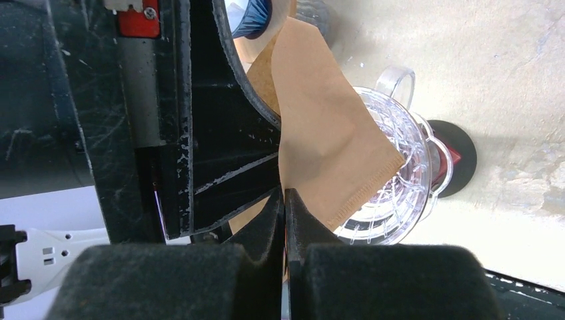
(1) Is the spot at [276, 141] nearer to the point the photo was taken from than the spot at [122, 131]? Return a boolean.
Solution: false
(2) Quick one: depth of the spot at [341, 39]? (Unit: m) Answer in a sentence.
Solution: It's 0.416 meters away.
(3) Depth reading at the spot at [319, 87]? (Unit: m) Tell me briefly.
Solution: Close to 0.145 meters.
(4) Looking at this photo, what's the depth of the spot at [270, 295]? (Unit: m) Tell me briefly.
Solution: About 0.055 meters.
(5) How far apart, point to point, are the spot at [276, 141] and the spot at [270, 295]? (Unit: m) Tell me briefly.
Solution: About 0.085 meters apart.
